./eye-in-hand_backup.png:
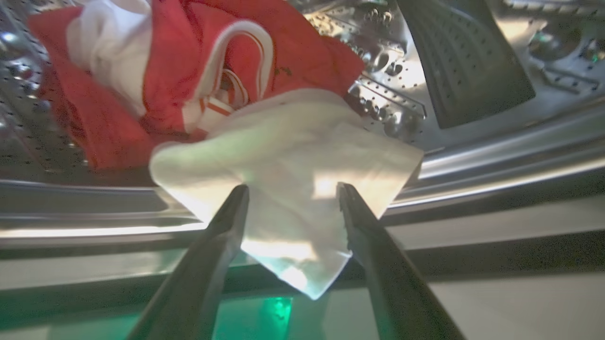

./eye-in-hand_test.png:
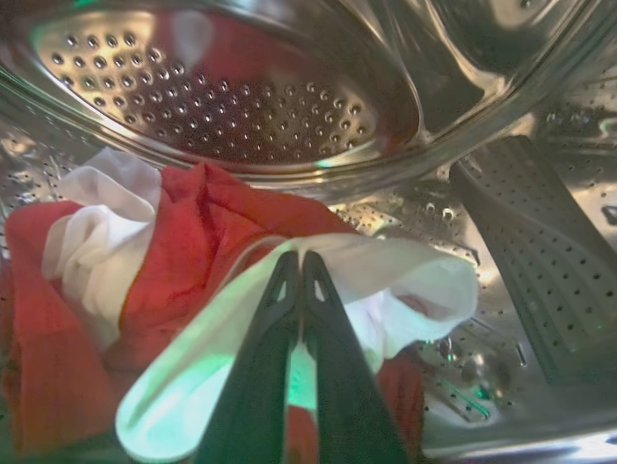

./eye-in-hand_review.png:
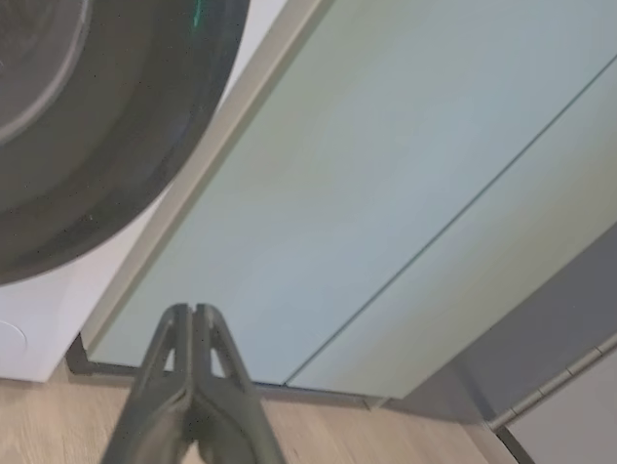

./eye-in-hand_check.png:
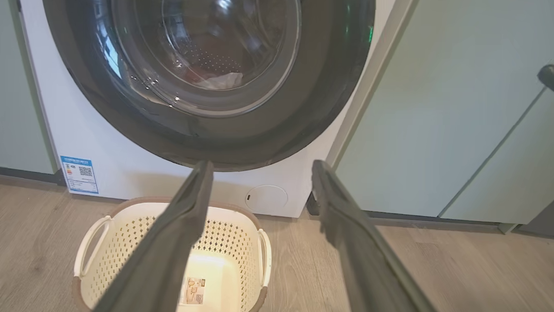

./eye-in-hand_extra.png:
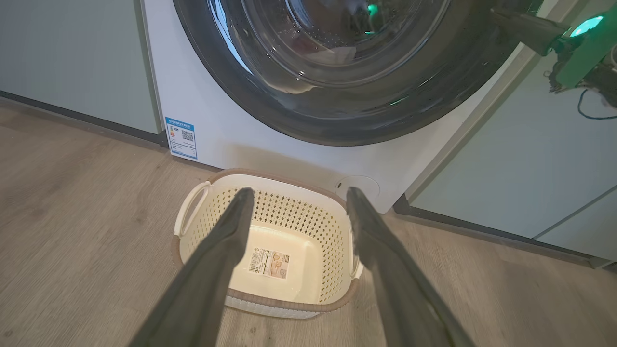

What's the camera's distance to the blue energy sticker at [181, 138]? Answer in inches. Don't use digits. Twenty-three inches.
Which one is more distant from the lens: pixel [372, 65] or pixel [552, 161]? Pixel [552, 161].
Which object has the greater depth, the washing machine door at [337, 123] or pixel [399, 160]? Pixel [399, 160].
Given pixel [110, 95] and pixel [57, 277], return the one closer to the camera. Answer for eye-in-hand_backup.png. Pixel [57, 277].
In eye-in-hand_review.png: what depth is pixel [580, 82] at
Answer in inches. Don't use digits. Twenty-seven inches.
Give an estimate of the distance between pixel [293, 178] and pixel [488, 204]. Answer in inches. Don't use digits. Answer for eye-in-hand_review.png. Fourteen inches.
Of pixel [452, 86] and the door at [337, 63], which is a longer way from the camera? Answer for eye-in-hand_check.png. Pixel [452, 86].
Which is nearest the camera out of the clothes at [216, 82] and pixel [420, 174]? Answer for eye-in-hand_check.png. The clothes at [216, 82].
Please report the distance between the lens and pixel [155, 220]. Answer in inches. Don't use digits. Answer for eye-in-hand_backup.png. Five inches.
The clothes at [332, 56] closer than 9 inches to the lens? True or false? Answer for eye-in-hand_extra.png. False.
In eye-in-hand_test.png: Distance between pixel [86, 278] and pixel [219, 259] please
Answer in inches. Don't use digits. Three inches.
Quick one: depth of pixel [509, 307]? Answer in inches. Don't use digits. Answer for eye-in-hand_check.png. Twenty-eight inches.
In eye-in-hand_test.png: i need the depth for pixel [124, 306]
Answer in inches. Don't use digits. Seven inches.
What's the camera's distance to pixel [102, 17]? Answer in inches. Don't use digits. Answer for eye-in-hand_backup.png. Seven inches.
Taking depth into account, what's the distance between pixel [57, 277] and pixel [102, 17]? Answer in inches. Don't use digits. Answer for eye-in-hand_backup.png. Seven inches.
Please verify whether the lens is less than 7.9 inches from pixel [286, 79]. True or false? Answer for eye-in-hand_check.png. False.
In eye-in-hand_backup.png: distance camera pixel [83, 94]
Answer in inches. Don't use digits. Six inches.
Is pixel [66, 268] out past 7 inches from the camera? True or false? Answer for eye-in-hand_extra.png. True.
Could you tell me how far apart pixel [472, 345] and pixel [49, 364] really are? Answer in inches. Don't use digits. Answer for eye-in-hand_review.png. Thirty-four inches.
